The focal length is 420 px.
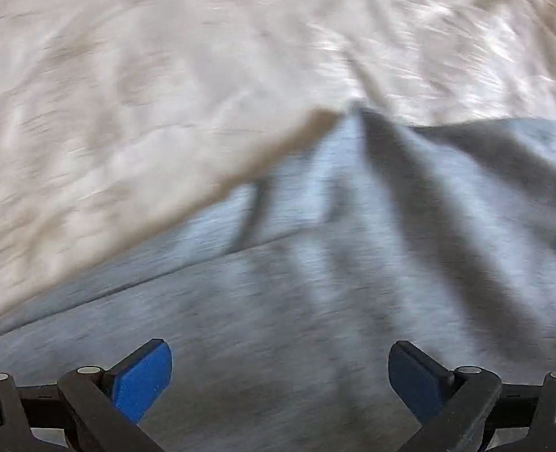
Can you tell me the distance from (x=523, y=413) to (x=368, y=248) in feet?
0.451

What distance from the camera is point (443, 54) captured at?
0.316m

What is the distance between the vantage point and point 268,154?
9.79 inches

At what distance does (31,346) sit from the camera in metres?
0.178

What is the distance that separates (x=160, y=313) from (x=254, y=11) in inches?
10.19

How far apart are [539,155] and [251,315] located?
213 millimetres

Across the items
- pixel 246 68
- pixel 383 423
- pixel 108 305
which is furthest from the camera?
pixel 246 68

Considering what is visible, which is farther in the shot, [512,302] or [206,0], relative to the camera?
[206,0]

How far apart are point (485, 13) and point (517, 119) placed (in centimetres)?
16.1

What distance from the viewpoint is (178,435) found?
15.9cm

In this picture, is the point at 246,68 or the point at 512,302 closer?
the point at 512,302

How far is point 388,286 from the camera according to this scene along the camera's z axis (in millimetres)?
201

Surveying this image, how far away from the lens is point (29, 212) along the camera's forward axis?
0.712 feet

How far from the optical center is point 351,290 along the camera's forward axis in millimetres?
199

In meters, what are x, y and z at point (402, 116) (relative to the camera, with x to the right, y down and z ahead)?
(0.084, -0.075, 0.274)

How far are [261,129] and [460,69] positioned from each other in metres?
0.181

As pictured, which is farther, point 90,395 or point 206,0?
point 206,0

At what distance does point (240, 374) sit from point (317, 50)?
24.0 cm

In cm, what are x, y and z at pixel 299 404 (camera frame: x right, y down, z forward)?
(0.9, 7.5, 16.7)

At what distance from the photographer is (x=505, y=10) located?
349 millimetres

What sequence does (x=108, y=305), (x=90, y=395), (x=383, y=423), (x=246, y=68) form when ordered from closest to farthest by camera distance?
1. (x=90, y=395)
2. (x=383, y=423)
3. (x=108, y=305)
4. (x=246, y=68)

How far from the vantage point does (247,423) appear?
16.2 cm

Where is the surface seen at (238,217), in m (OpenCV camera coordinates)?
(-0.021, -0.005, 0.222)
